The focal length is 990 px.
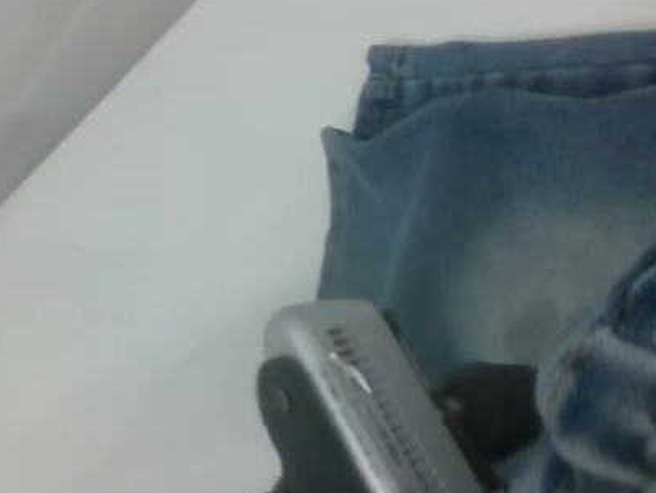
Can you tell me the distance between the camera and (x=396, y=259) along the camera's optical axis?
0.44 meters

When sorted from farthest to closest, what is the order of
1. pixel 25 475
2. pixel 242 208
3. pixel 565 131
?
pixel 25 475, pixel 242 208, pixel 565 131

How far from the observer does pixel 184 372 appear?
1.977ft

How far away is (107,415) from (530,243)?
39.2cm

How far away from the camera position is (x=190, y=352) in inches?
23.48

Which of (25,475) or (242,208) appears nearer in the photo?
(242,208)

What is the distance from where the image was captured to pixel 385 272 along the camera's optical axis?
45.0 centimetres

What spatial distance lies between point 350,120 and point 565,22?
0.12 m

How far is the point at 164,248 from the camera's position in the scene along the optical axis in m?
0.62

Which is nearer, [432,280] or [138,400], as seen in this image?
[432,280]

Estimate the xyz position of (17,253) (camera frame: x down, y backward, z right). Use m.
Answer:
(0.005, -0.828, -0.262)

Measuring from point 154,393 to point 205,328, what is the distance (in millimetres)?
74

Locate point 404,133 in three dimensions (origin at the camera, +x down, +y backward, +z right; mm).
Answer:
(-50, -445, 34)

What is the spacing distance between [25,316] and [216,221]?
308mm

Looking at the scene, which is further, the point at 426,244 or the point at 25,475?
the point at 25,475

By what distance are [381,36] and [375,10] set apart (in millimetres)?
14

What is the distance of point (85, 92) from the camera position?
0.78 metres

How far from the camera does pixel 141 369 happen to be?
64.4 centimetres

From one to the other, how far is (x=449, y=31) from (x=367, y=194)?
0.08 metres

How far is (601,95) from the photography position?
373mm

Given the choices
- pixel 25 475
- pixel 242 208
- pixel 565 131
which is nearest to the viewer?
pixel 565 131

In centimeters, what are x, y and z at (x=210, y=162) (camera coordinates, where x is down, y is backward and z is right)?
(-4.9, -58.4, -6.9)

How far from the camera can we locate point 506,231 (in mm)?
399
